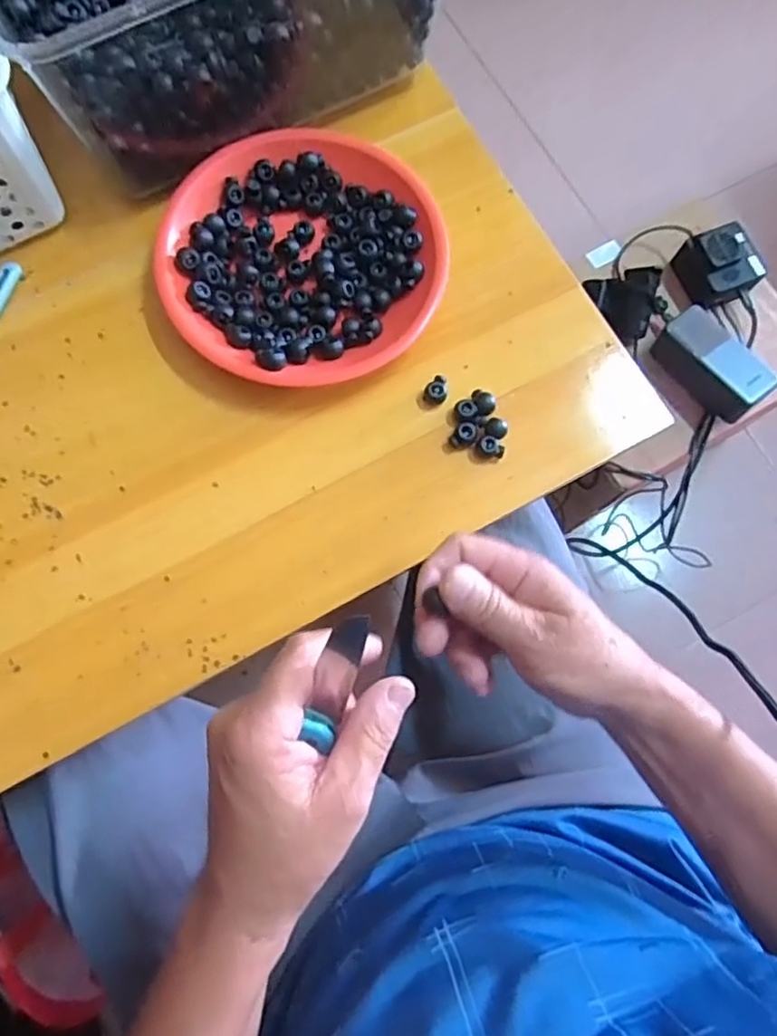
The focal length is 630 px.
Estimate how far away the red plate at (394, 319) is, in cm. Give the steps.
Endpoints: (152, 257), (450, 257)
True span ≈ 21.0 cm
Span in the image = 450 - 152 = 298 px
Distance from the camera = focal length · true span / span in the image = 630 · 21.0 / 298 = 44.4 cm
